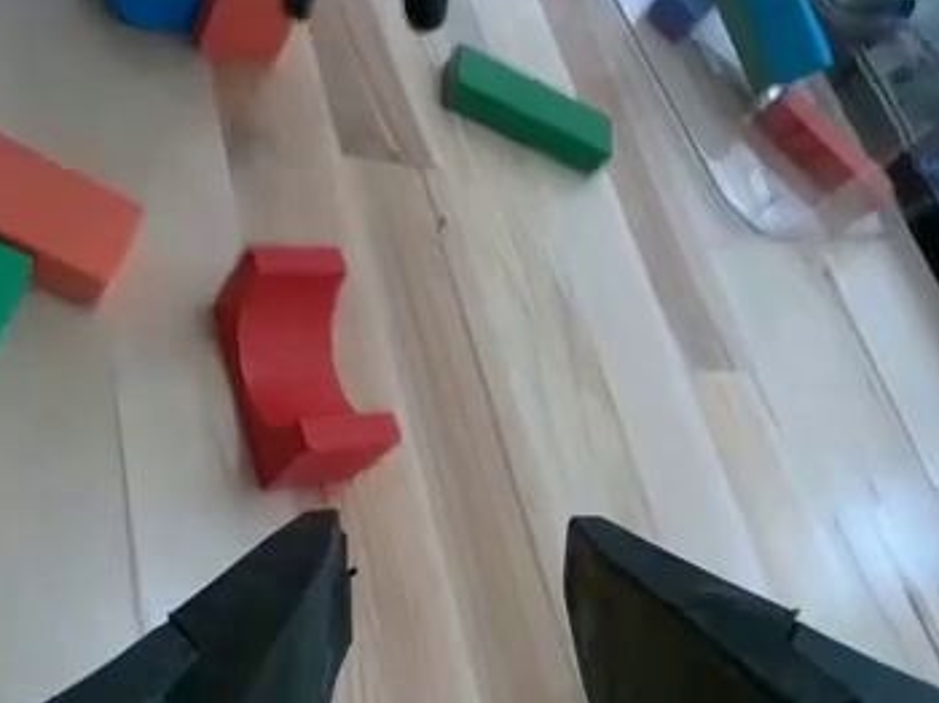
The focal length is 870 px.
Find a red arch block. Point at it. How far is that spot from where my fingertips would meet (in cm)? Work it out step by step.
Where the fingertips would meet: at (461, 546), depth ≈ 10.9 cm
Red arch block: at (312, 436), depth ≈ 21.4 cm
Forward = object depth - fingertip depth = 21.4 - 10.9 = 10.5 cm
Right of the fingertips ≈ -2.6 cm
Down from the fingertips ≈ -0.9 cm
Straight-line distance = √(forward² + right² + down²) = √(10.5² + (-2.6)² + (-0.9)²) = 10.9 cm
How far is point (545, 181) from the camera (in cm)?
35.0
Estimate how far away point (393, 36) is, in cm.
34.8
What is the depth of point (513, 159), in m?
0.347
